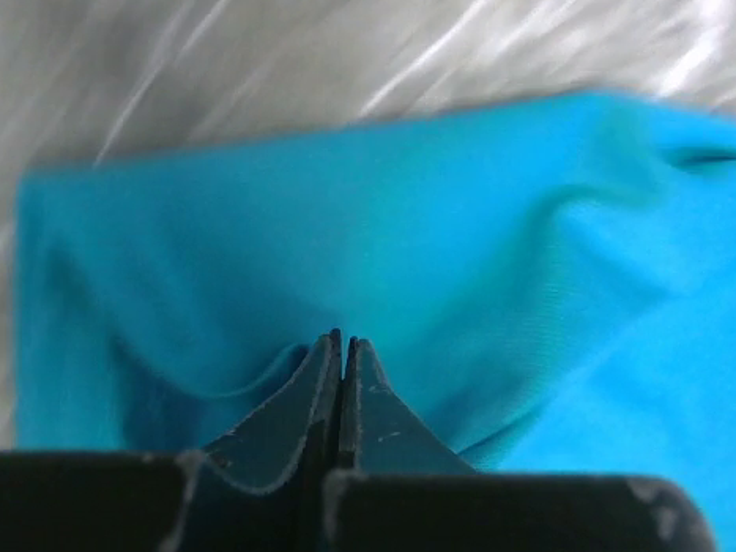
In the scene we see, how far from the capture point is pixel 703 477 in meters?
0.36

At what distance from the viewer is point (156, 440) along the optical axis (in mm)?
175

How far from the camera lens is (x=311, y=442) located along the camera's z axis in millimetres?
84

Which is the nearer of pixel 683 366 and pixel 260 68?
pixel 260 68

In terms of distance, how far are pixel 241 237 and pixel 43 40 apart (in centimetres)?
6.5

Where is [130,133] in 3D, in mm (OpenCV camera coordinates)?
(-56, -34, 145)

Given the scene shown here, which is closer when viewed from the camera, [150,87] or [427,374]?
[150,87]

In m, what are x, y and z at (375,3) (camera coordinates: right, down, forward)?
(0.002, -0.072, 0.162)

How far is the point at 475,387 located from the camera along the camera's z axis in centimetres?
23.0

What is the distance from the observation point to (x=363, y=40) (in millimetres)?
164

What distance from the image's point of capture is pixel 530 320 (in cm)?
23.1

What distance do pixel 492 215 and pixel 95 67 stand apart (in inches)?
5.05

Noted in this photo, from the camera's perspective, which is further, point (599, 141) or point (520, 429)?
point (520, 429)

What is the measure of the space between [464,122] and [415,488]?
169 millimetres

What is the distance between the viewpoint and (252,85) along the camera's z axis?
0.15 meters

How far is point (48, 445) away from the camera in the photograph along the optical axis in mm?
160

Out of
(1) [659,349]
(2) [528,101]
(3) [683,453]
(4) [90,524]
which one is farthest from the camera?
(3) [683,453]

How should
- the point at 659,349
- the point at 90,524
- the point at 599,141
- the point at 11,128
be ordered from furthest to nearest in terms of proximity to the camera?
the point at 659,349
the point at 599,141
the point at 11,128
the point at 90,524

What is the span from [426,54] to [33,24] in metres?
0.10

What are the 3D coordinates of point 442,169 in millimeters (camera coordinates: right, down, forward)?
(23, -33, 192)

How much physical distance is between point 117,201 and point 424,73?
0.09 metres

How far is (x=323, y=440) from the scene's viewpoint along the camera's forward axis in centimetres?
8.8

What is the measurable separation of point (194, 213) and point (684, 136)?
7.50 inches
